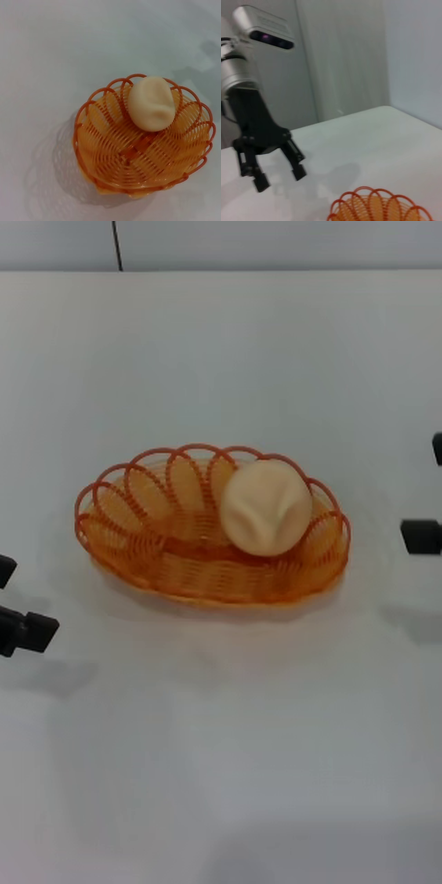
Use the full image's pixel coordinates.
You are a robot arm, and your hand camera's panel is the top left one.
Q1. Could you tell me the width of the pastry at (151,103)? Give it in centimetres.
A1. Around 5.3 centimetres, I'd say.

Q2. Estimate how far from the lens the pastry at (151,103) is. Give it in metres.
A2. Depth: 0.300 metres.

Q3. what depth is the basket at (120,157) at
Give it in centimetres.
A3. I'd say 28.5 centimetres.

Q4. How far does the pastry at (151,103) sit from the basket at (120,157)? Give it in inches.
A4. Approximately 2.6 inches.

